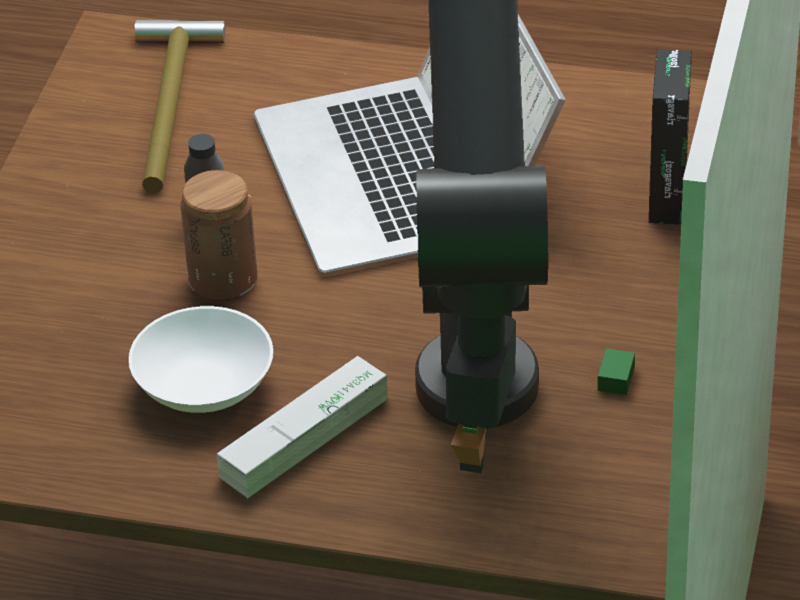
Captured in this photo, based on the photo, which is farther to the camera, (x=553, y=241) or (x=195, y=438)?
(x=553, y=241)

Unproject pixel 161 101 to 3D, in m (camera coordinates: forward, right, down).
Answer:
(3.464, -0.286, -0.238)

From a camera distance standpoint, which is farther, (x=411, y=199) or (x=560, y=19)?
(x=560, y=19)

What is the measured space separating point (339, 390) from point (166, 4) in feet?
6.354

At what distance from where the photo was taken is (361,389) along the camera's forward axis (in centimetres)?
305.9

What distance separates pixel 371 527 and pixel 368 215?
0.484 meters

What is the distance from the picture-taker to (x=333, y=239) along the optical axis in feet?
10.766

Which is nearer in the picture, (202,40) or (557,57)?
(202,40)

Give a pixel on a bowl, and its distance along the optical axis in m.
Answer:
(201, 358), 3.150 m

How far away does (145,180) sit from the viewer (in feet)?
11.023

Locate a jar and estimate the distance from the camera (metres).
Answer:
[218, 235], 3.157 metres

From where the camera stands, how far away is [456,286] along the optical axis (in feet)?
8.059

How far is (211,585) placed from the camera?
3.872m

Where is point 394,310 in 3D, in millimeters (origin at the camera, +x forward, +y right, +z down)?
(3206, -6, 12)

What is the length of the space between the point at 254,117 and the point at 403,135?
0.185m

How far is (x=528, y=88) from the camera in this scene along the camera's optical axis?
3.244 meters

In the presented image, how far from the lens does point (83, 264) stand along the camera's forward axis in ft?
10.766

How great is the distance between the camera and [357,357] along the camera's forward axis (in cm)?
309.6

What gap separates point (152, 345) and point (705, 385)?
26.57 inches
